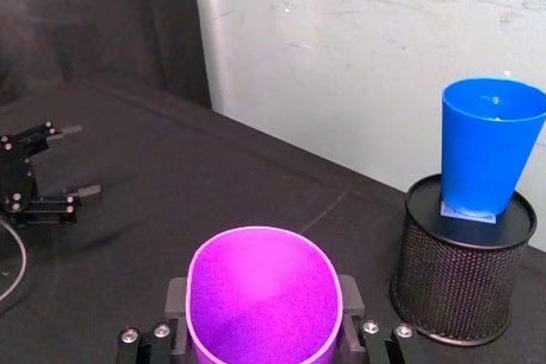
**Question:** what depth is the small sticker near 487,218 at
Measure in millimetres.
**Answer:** About 319 millimetres

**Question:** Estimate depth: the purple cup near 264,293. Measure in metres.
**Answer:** About 0.171 metres

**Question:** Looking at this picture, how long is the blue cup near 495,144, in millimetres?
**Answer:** About 92 millimetres

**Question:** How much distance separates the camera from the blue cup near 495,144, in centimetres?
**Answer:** About 28.0 centimetres

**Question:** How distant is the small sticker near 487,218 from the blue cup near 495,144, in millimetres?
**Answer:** About 66 millimetres

